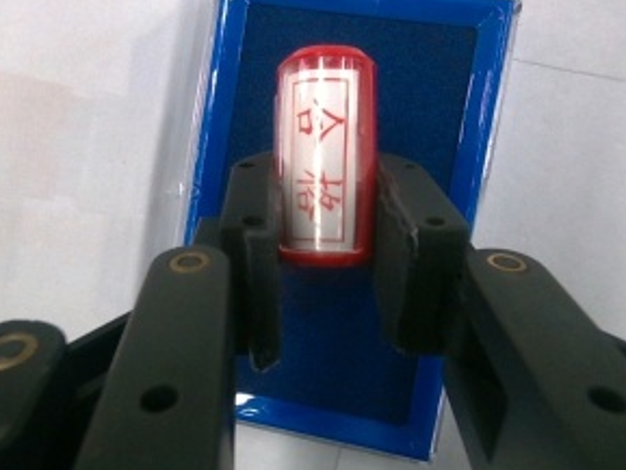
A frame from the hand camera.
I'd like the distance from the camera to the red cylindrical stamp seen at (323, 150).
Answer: approximately 102 millimetres
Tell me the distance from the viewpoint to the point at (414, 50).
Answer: approximately 134 millimetres
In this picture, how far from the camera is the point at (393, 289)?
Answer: approximately 93 millimetres
